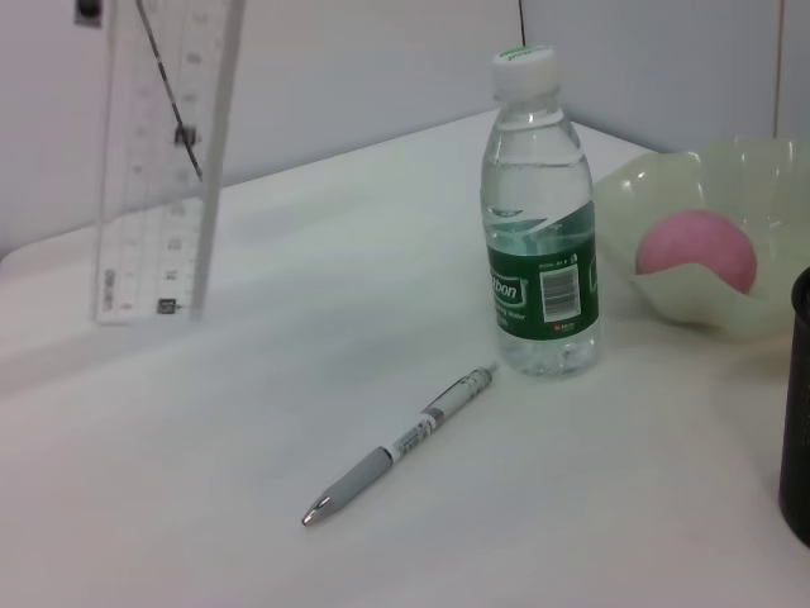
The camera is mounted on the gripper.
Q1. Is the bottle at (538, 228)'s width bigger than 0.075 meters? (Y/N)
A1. N

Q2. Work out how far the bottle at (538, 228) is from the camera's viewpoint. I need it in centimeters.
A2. Around 39.7 centimeters.

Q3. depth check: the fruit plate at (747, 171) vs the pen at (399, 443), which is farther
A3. The farther one is the fruit plate.

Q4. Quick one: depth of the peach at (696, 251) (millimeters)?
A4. 441 millimeters from the camera.

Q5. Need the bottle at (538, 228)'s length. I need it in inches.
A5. I'd put the bottle at (538, 228) at 7.1 inches.

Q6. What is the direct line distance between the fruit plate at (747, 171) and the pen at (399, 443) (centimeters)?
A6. Looks like 32.8 centimeters.

